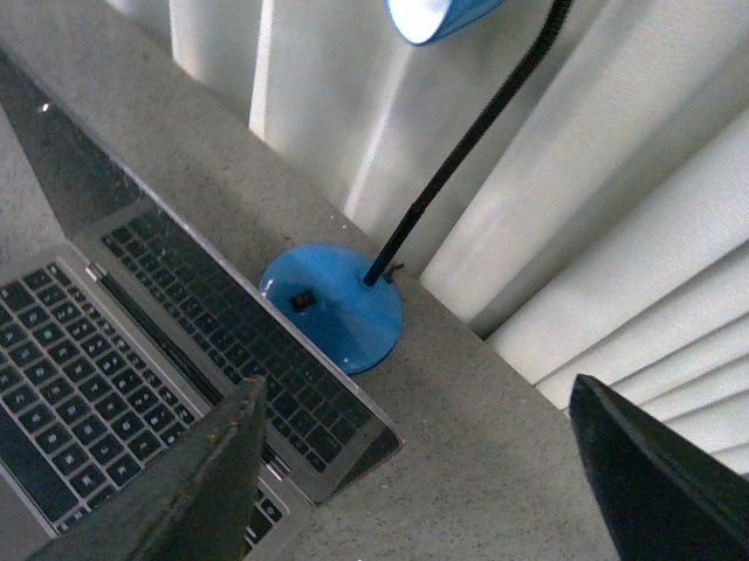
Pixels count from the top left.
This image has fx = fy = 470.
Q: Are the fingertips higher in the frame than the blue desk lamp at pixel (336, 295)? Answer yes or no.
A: No.
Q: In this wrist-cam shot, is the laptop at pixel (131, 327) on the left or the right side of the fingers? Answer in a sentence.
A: From the hand's current position, the laptop at pixel (131, 327) is to the left.
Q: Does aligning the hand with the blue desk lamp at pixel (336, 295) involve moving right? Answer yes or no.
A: No
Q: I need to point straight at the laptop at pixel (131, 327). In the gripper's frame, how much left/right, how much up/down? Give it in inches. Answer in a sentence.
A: Aligning the claw with the laptop at pixel (131, 327) in the gripper's frame takes 7.8 in left and 5.5 in down.
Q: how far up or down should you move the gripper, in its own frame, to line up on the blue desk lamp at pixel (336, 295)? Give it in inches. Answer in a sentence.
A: The up/down move of the end effector in its own frame that lines it up with the blue desk lamp at pixel (336, 295) is 5.8 in down.
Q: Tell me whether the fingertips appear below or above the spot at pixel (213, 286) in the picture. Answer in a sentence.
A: In the picture, the fingertips are below the spot at pixel (213, 286).
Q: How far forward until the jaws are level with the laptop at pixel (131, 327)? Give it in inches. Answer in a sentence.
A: The remaining forward travel before the fingers are even with the laptop at pixel (131, 327) is 8.7 in.
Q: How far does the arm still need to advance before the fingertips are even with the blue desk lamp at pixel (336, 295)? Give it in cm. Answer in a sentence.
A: Depth-wise, along the approach, the blue desk lamp at pixel (336, 295) lies in front of the fingers by 28.3 cm.
